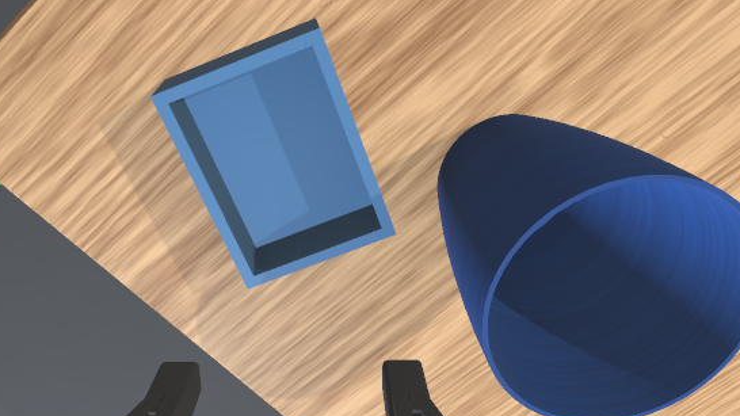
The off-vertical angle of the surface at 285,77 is 90 degrees.
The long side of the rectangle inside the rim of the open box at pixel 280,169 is 3.0 inches.
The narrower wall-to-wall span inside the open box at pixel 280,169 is 2.2 inches.
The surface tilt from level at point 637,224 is 83 degrees.
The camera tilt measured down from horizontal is 67 degrees.
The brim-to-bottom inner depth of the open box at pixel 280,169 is 1.0 inches.
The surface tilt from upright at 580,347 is 4 degrees.
